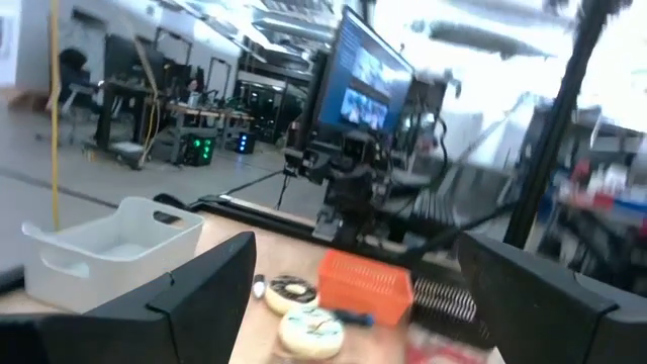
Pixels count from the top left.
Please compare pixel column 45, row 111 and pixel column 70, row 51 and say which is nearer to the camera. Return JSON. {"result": "pixel column 70, row 51"}
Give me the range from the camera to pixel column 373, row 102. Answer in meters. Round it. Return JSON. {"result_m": 1.4}
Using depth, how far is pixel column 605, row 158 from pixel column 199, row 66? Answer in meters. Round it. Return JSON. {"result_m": 5.1}
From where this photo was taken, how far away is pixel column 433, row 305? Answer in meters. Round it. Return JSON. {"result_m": 0.6}
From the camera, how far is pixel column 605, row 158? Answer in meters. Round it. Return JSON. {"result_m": 2.7}
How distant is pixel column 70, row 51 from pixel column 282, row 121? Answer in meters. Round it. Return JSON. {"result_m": 2.9}
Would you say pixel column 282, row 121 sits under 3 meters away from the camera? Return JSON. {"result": false}
